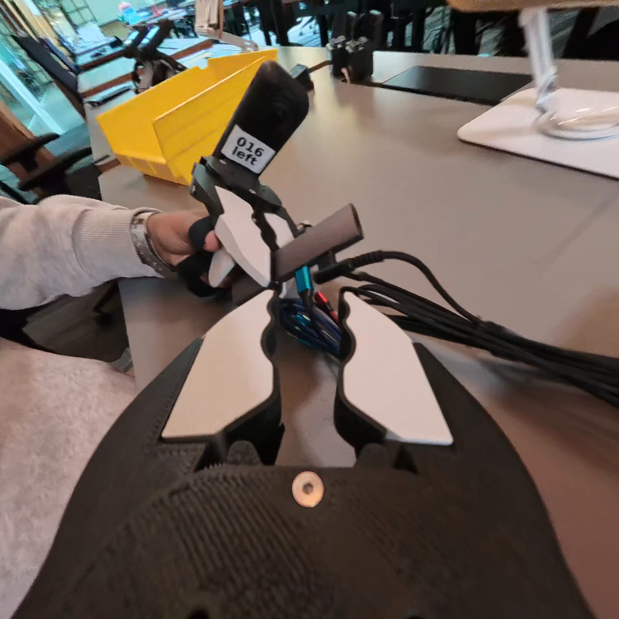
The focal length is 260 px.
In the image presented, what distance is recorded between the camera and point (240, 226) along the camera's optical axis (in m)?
0.175

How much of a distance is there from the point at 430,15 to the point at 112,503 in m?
3.556

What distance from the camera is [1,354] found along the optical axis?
263 millimetres

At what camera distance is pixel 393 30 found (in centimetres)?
189.0

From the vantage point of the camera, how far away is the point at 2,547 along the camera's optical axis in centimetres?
16.1

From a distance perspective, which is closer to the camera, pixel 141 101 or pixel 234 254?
pixel 234 254

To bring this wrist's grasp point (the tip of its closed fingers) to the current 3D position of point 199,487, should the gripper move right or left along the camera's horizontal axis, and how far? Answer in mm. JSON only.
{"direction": "left", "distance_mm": 21}

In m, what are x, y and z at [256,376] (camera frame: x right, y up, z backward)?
(-0.016, -0.020, -0.080)

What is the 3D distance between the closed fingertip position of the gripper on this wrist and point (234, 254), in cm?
5.9

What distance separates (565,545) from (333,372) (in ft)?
0.475

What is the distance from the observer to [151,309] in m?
0.291

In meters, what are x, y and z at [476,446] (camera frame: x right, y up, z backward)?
(0.040, -0.033, -0.062)

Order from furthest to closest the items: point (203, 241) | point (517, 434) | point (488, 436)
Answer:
1. point (203, 241)
2. point (517, 434)
3. point (488, 436)

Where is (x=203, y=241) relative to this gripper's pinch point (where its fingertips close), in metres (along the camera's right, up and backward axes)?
(-0.078, 0.043, -0.047)

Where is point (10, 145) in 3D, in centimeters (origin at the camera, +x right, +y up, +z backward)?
(-144.0, 78.9, -125.2)

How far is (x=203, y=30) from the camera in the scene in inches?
36.60

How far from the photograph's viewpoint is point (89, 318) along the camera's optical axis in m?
1.372

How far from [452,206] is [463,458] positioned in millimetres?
288

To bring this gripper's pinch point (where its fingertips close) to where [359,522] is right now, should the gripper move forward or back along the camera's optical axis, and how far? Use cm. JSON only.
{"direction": "back", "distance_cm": 9.9}

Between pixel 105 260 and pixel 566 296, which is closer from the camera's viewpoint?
pixel 566 296

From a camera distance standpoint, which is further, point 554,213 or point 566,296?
point 554,213

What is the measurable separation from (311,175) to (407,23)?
2.471m

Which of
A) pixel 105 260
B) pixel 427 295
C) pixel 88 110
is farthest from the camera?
pixel 88 110

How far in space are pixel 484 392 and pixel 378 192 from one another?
10.01 inches

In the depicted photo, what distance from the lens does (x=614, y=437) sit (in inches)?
5.65

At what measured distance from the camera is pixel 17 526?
0.170 m

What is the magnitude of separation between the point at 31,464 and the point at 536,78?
647 mm
